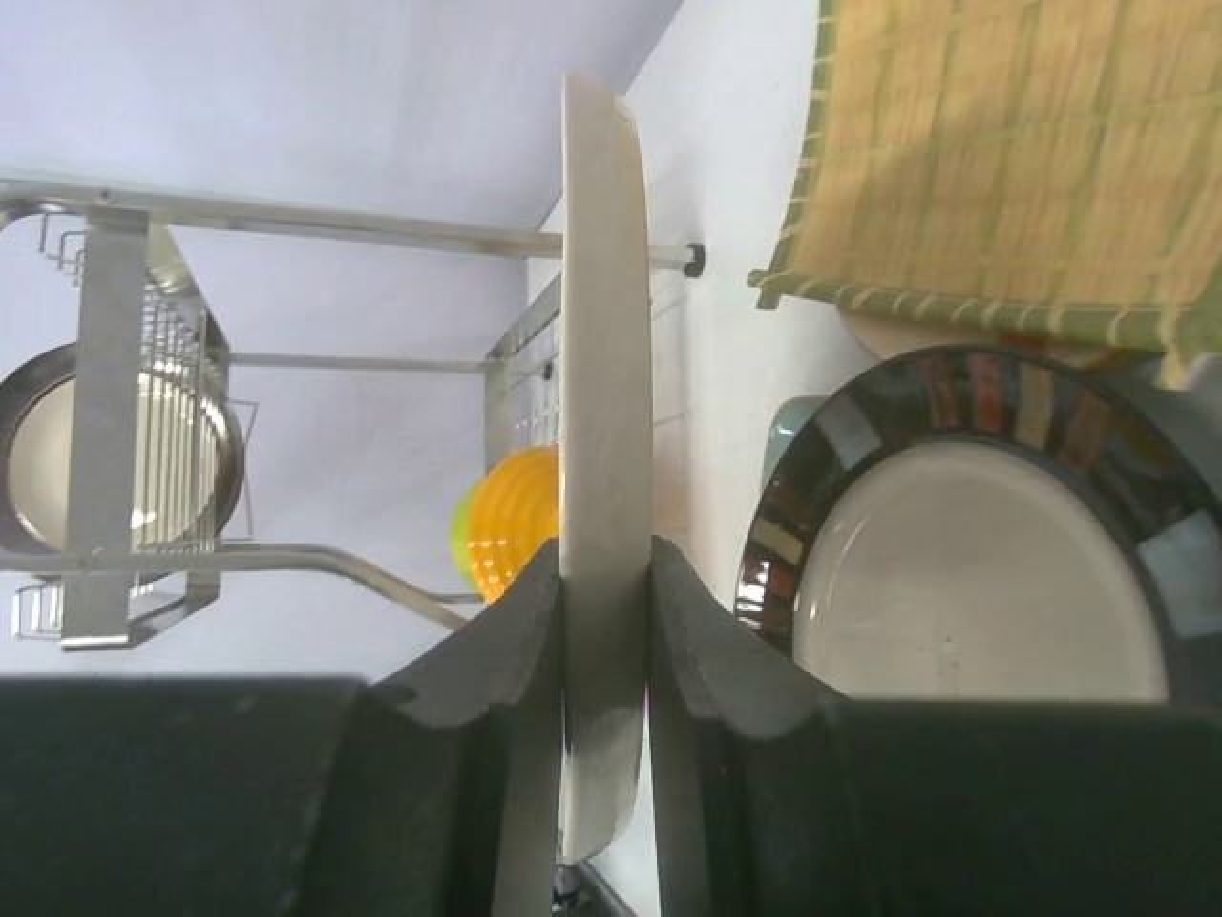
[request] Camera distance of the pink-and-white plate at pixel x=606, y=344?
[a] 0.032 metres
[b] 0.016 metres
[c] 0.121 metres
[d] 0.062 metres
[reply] [c]
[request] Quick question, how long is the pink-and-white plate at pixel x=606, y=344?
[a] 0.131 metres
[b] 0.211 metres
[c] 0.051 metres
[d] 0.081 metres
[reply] [a]
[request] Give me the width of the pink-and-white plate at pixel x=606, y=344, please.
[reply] 0.015 metres.
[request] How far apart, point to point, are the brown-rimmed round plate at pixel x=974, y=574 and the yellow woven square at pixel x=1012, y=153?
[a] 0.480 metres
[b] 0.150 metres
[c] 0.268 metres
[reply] [b]
